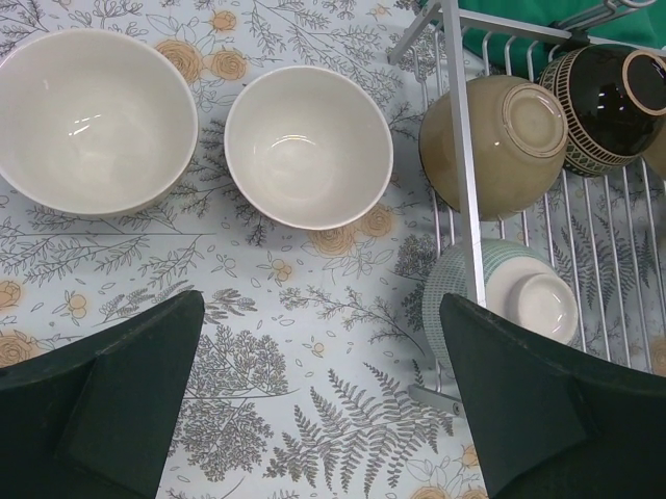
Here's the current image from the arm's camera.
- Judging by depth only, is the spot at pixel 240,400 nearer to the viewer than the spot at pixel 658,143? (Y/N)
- Y.
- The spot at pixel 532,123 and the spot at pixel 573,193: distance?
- ~17.7 centimetres.
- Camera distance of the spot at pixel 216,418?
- ~29.1 centimetres.
